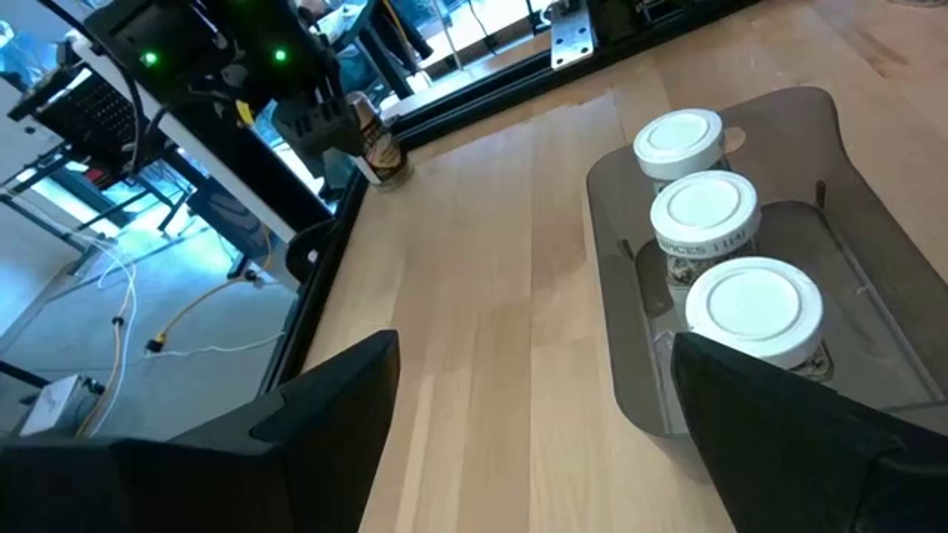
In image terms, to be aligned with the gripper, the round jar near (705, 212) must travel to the left.
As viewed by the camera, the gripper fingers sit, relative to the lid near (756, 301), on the left.
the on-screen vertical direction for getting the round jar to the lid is down
